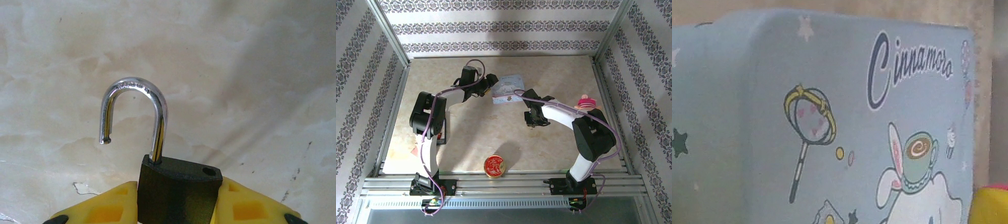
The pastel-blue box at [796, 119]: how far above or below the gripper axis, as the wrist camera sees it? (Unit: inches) up by 0.8 inches
